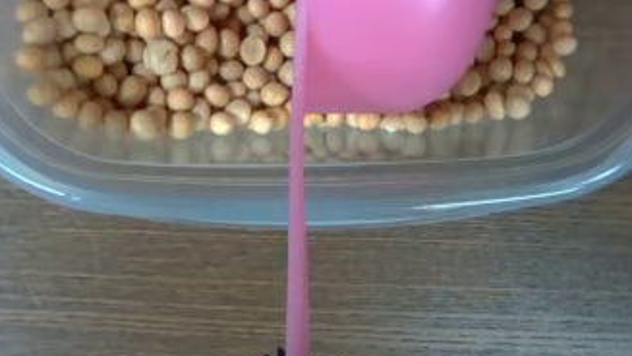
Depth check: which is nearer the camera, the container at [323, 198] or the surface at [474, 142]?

the container at [323, 198]

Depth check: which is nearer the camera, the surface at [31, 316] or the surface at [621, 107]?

the surface at [621, 107]

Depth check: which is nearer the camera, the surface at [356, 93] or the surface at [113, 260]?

the surface at [356, 93]

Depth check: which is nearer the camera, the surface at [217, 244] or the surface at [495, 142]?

the surface at [495, 142]

